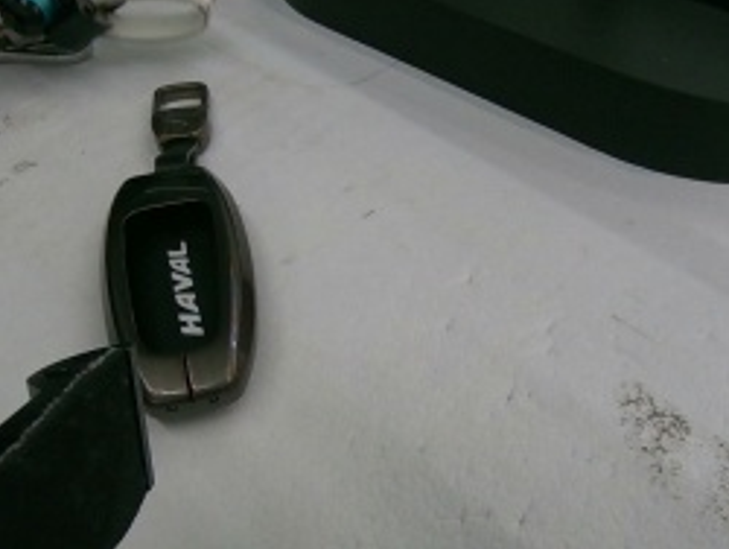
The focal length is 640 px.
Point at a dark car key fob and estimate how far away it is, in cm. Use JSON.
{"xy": [179, 275], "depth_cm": 17.9}
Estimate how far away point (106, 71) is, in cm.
26.6
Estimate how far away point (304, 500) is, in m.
0.15
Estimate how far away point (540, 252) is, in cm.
19.8
